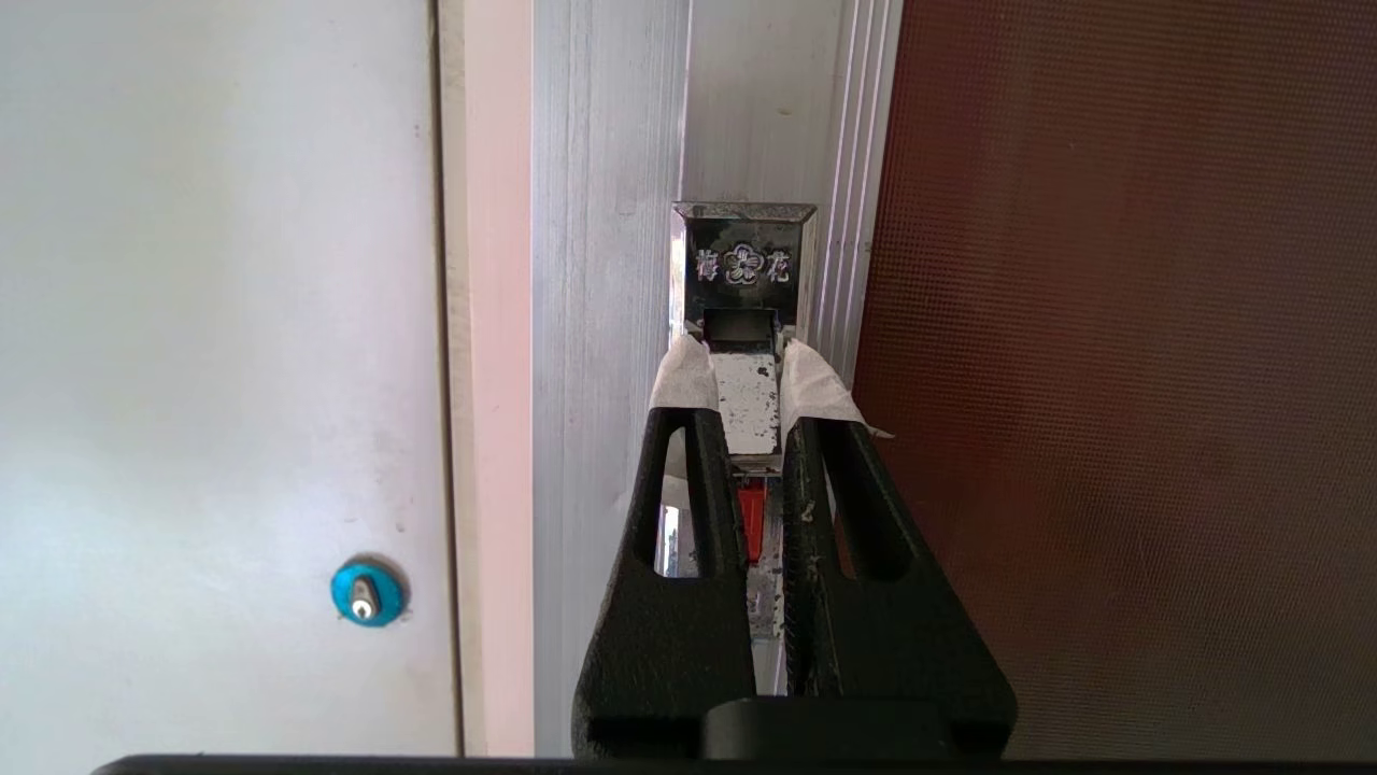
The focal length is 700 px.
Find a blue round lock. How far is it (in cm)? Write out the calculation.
Position in the image: (366, 585)
Edge pixels: (331, 593), (405, 593)
Size in the image = 405 − 331 = 74 px
Physical size ≈ 3.4 cm
Distance from the camera = focal length × physical size / size in the image = 700 × 3.4 / 74 = 32.2 cm
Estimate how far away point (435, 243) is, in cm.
26.1
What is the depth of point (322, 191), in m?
0.257
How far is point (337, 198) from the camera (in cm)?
25.7
